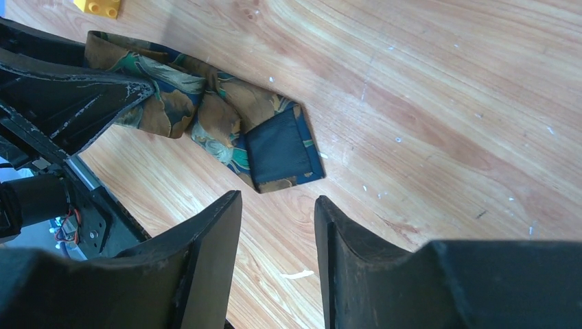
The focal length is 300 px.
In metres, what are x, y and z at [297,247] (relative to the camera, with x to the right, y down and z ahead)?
(0.008, 0.070, 0.243)

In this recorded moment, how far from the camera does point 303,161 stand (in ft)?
0.728

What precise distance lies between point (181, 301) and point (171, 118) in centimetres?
19.5

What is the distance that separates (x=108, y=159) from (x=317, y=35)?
30.3 centimetres

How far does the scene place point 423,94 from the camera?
17.6cm

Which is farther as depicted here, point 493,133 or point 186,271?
point 493,133

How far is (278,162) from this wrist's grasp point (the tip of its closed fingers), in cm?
8.5

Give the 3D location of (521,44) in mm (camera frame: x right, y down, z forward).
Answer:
(119, -61, 149)

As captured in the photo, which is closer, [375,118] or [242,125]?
[375,118]

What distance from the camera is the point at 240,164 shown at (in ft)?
0.816

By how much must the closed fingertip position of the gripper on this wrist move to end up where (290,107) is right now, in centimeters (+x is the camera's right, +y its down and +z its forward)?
(0.8, -5.9, 7.0)

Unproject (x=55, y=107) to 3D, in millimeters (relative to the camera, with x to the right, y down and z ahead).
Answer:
(-149, -36, 187)

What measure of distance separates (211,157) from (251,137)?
0.054 m

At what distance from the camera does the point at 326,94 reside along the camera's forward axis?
8.11 inches

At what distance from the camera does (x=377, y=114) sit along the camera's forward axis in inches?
7.53

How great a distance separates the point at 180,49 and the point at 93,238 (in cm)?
29.5

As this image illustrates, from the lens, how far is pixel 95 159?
0.377 metres

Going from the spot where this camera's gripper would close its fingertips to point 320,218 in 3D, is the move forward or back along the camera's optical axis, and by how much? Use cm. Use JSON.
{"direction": "back", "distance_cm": 3.3}

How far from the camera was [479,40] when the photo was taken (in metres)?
0.157

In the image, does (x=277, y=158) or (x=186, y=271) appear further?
(x=277, y=158)

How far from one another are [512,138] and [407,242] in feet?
0.288

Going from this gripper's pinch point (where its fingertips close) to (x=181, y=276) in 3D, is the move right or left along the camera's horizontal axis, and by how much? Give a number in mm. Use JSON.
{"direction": "left", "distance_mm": 19}

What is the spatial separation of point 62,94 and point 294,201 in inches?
6.85

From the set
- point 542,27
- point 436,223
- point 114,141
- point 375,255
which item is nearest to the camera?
point 375,255

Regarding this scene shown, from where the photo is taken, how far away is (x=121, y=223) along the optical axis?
37.1 cm

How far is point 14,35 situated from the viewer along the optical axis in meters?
0.188

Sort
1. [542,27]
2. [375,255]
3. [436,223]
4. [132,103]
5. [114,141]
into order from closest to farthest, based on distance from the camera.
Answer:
[375,255], [542,27], [436,223], [132,103], [114,141]
